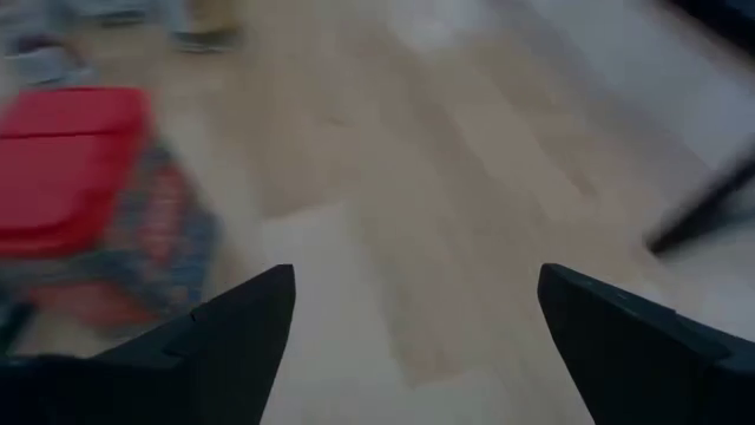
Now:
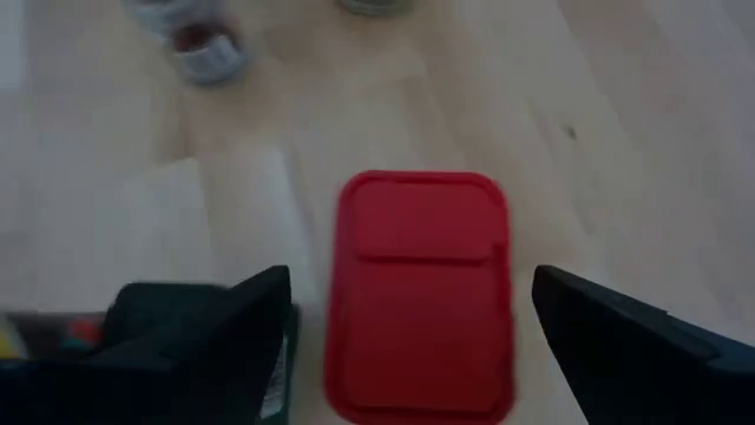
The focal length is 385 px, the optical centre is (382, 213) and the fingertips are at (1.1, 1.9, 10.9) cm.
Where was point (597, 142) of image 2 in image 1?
[351, 130]
